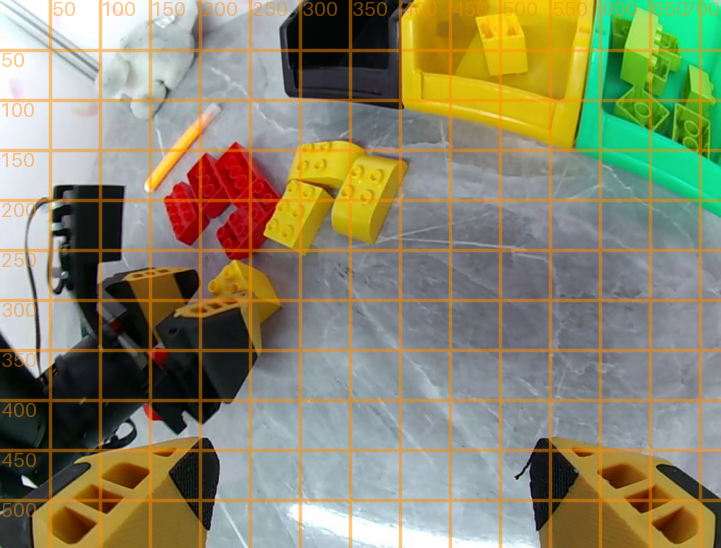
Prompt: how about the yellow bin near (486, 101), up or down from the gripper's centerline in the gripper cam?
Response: The answer is up.

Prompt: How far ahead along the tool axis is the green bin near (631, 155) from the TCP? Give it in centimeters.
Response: 12.2 centimetres.

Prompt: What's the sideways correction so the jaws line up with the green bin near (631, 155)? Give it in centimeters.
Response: Estimate: 14.6 centimetres to the right.

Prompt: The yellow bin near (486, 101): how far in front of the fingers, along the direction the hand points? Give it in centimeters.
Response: 17.7 centimetres ahead.

